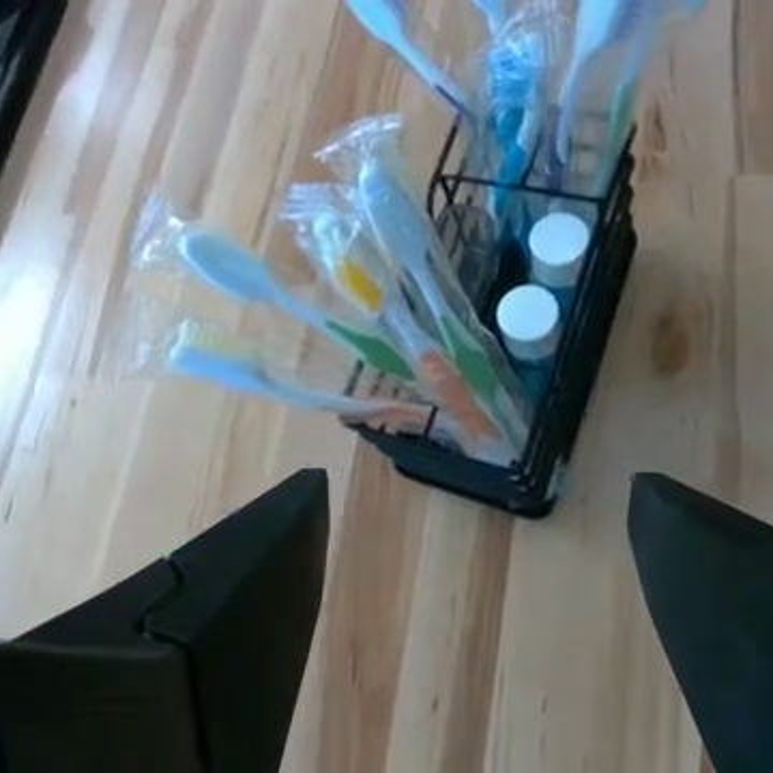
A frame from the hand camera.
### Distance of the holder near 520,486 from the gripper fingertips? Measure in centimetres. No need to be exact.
17 centimetres

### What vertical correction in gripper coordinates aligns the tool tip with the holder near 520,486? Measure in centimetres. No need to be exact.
Down: 8 centimetres

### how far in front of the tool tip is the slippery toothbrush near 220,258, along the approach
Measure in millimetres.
109 millimetres

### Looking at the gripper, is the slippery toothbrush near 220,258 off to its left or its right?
Left

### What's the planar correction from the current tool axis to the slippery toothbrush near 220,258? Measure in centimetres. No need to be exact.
Left: 7 centimetres / up: 2 centimetres

